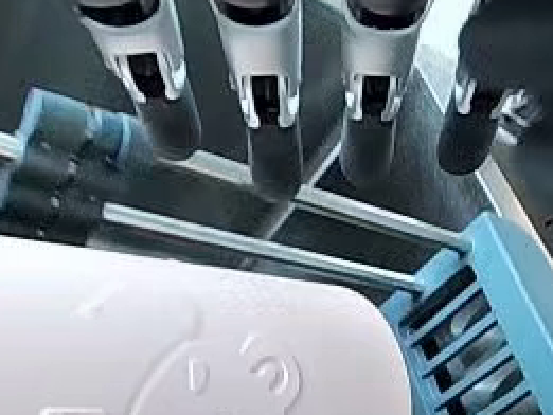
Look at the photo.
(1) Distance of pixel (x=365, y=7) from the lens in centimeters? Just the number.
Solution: 14.2
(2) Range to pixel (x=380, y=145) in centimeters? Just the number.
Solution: 17.8
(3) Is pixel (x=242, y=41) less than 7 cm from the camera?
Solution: no
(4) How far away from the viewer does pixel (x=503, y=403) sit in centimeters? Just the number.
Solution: 27.7
